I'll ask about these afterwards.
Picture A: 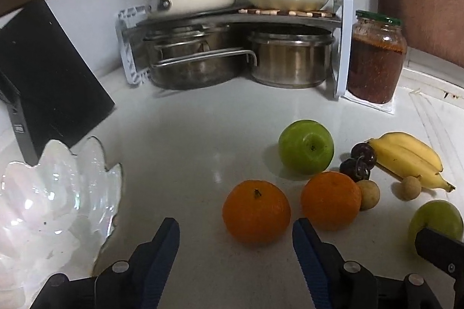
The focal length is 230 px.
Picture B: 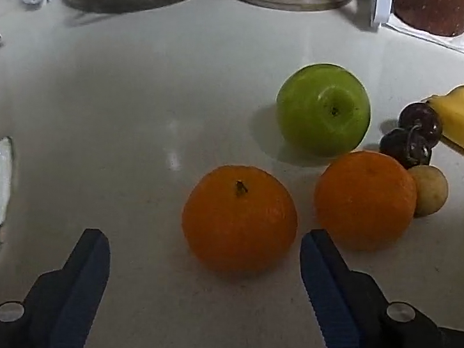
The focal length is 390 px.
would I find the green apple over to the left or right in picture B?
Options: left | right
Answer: right
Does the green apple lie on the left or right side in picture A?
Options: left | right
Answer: right
